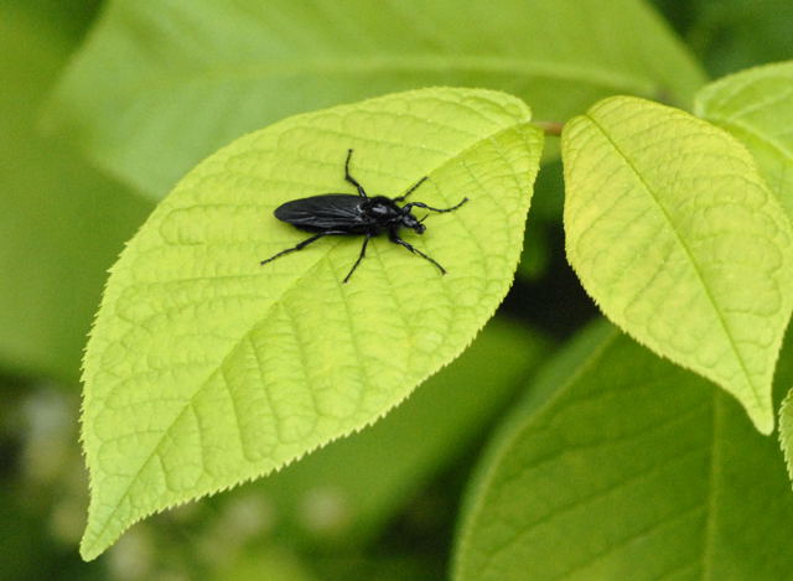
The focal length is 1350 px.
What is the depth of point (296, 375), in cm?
8.5
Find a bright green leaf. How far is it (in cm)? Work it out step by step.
Pixel: (290, 316)
Endpoints: (89, 468), (524, 108)
Size in the image = sqrt((524 - 89)**2 + (468 - 108)**2) = 565 px
Real size ~ 3.7 cm
Depth = focal length * real size / size in the image = 1350 * 3.7 / 565 = 8.8 cm
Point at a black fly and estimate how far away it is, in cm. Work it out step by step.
Pixel: (356, 217)
Endpoints: (276, 217), (465, 202)
Size in the image = sqrt((465 - 276)**2 + (217 - 202)**2) = 190 px
Real size ~ 1.4 cm
Depth = focal length * real size / size in the image = 1350 * 1.4 / 190 = 9.9 cm
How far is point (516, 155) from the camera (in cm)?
9.2
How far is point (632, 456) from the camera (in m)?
0.104
